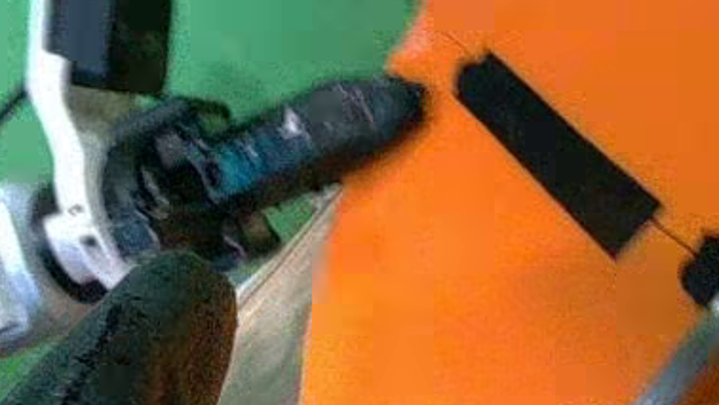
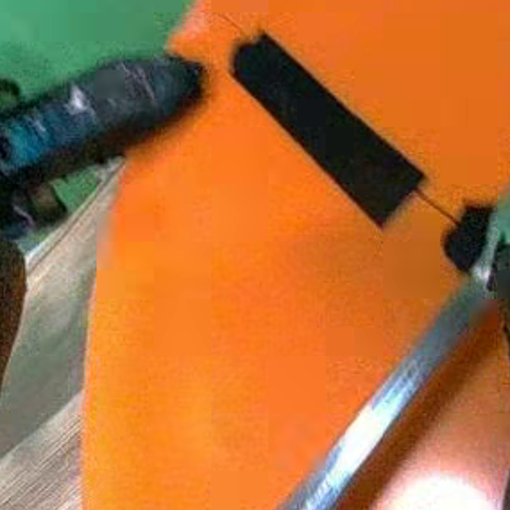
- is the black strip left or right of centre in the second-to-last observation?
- Right
